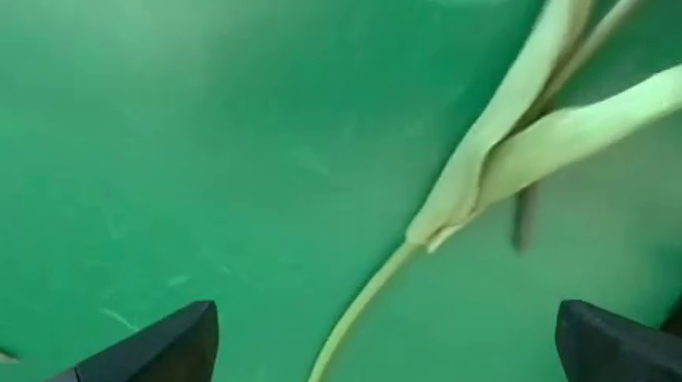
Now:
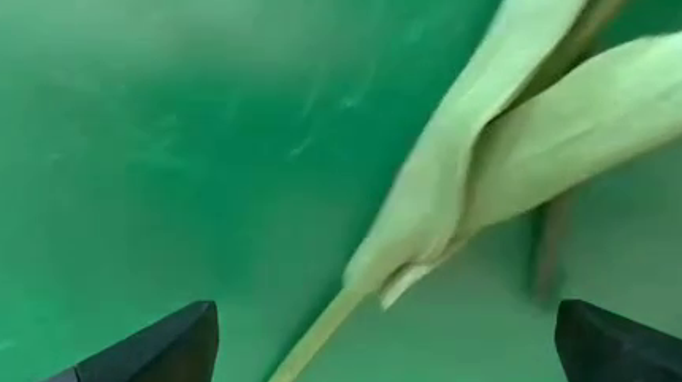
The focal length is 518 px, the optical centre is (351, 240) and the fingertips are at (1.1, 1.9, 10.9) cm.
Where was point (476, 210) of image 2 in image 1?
[485, 194]
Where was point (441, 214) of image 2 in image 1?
[464, 197]
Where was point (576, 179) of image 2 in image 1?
[539, 177]
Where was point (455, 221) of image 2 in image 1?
[473, 200]
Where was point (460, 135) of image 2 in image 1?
[475, 155]
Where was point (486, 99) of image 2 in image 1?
[489, 136]
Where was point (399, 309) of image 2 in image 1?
[438, 253]
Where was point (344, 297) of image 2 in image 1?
[404, 247]
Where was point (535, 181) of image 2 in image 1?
[517, 178]
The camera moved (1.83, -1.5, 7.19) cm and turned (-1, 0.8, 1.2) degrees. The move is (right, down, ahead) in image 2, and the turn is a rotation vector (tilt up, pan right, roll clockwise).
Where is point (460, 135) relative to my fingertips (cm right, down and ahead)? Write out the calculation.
In image 1: (475, 155)
Lens distortion: small
With the camera's turn undone = (475, 155) rotated by (1, -0.8, -1.2) degrees = (466, 143)
Disparity in y = 143 - 135 = 8 px, too small to triangulate
Depth by eye ≈ 9.3 cm
Right of the camera = (x - centre x) × depth / focal length = (460 - 351) × 9.3 / 518 = 2.0 cm
Down from the camera = (y - centre y) × depth / focal length = (135 - 240) × 9.3 / 518 = -1.9 cm
Offset = (right, down, depth) - fingertips = (2.0, -1.9, 9.3) - (1.1, 1.9, 10.9) = (0.9, -3.8, -1.6) cm
Is that point where the fingertips would close? no
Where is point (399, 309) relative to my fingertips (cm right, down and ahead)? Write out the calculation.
In image 1: (438, 253)
Lens distortion: small
With the camera's turn undone = (438, 253) rotated by (1, -0.8, -1.2) degrees = (431, 242)
Disparity in y = 242 - 309 = -67 px
Pixels from centre = 242 - 240 = 2 px
Depth = (focal length × move down - pixels from centre × move ahead) / disparity = (518 × (-1.5) - 2 × 7.19) / (-67) = (-777 - 14.38) / (-67) = -791.38 / (-67) = 11.8 cm
Right of the camera = (x - centre x) × depth / focal length = (399 - 351) × 11.8 / 518 = 1.1 cm
Down from the camera = (y - centre y) × depth / focal length = (309 - 240) × 11.8 / 518 = 1.6 cm
Offset = (right, down, depth) - fingertips = (1.1, 1.6, 11.8) - (1.1, 1.9, 10.9) = (0.0, -0.3, 0.9) cm
Is that point where the fingertips would close? maybe
